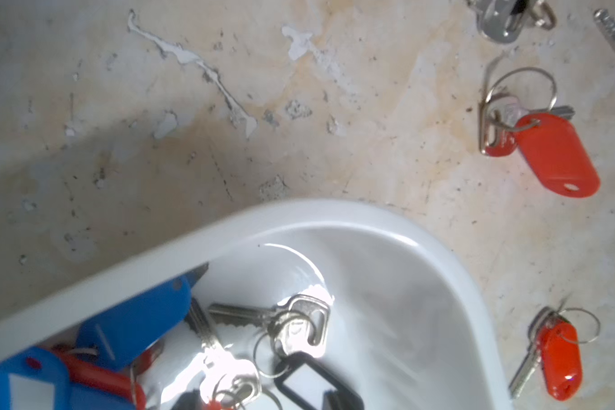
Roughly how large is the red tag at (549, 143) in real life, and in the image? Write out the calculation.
Real size ≈ 4.4 cm
Opposite edges: (533, 113), (578, 197)
Size in pixels = √((578 - 533)² + (197 - 113)²) = 95 px
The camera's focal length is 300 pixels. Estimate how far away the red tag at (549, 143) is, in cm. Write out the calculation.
Depth = focal length × real size / size in pixels = 300 × 4.4 / 95 = 13.9 cm
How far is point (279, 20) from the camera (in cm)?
11.4
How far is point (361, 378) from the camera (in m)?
0.143
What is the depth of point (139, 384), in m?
0.121
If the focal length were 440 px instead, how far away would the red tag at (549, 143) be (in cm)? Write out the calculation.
Depth = focal length × real size / size in pixels = 440 × 4.4 / 95 = 20.4 cm
